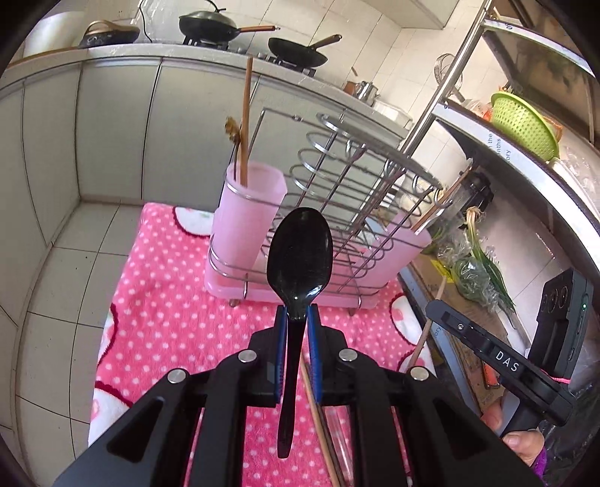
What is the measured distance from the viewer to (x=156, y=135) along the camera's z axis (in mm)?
715

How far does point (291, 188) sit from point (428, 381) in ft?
3.67

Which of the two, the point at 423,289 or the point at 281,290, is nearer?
the point at 281,290

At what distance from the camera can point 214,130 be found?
2.591 ft

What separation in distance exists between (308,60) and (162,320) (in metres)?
1.16

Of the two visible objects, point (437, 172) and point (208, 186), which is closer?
point (437, 172)

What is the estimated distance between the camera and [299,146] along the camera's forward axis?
0.95 m

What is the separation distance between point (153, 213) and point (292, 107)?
29.43 inches

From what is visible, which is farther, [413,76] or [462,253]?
[413,76]

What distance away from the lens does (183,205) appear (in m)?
1.01

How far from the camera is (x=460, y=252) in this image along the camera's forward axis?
530 millimetres

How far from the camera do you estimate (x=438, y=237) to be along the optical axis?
1.860ft

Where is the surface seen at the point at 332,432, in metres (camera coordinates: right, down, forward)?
(0.040, 0.207, 0.207)

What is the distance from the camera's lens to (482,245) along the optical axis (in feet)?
1.76

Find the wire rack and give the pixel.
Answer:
(338, 210)

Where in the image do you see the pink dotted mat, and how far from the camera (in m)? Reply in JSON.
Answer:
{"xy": [161, 318], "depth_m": 0.232}

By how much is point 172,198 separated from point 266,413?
1038 mm

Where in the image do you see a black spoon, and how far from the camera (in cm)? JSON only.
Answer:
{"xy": [300, 255], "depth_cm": 12.6}

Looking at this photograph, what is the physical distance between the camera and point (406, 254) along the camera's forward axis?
0.928ft

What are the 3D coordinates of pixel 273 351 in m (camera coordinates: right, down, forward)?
(-0.009, 0.038, 0.084)
